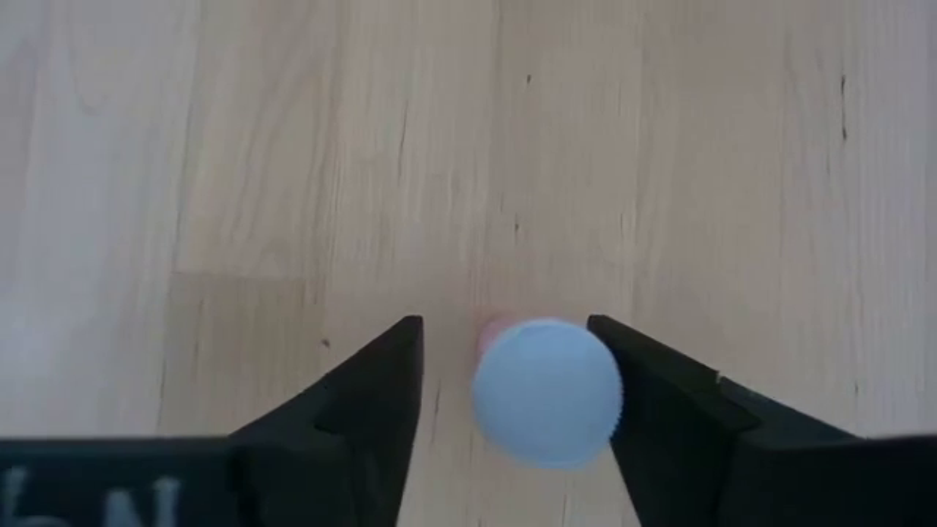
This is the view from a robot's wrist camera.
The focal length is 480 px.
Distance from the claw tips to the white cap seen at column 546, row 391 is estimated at 2.6 cm.
